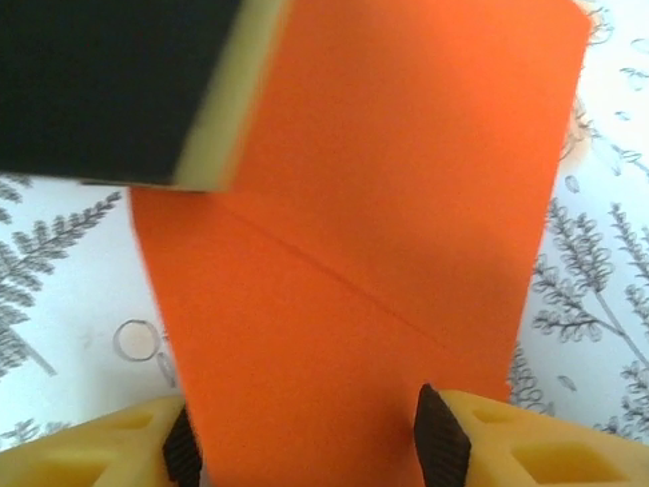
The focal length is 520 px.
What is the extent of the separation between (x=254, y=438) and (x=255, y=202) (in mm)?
44

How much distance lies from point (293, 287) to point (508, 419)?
0.145ft

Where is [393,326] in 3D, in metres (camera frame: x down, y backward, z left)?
(0.017, -0.110, -0.014)

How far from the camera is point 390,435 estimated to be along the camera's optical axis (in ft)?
0.348

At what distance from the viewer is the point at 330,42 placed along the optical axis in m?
0.114

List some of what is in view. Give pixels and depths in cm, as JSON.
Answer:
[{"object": "paper", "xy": [383, 244], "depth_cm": 11.3}]

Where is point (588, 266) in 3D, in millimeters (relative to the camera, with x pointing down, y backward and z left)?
(6, -134, -67)

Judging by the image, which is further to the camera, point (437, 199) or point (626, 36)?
point (626, 36)

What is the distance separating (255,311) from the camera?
0.098 m

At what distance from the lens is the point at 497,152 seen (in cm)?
12.9

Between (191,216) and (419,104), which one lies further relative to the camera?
(419,104)

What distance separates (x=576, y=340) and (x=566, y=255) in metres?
0.021

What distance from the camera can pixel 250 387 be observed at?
0.095m

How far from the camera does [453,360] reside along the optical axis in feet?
0.379

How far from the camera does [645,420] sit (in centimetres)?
12.9

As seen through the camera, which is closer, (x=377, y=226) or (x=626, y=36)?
(x=377, y=226)

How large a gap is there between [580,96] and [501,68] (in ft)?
0.096

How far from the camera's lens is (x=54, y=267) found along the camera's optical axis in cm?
10.3
